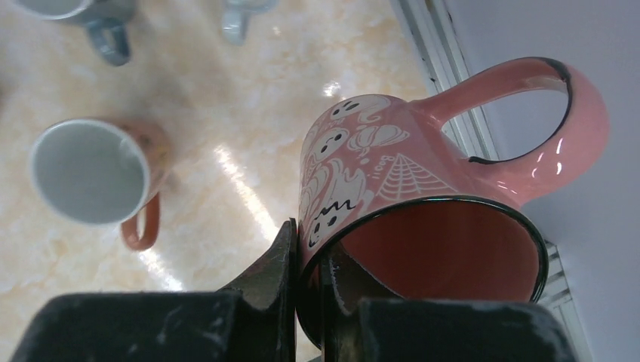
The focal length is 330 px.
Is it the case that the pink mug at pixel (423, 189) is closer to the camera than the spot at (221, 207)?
Yep.
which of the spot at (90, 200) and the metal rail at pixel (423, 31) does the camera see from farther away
The metal rail at pixel (423, 31).
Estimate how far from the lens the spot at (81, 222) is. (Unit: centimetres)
24.1 centimetres.
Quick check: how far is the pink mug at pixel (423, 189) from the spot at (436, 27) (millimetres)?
335 millimetres.
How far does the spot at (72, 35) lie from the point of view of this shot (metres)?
0.299 metres.
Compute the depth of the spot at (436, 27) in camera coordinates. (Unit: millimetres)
361 millimetres.
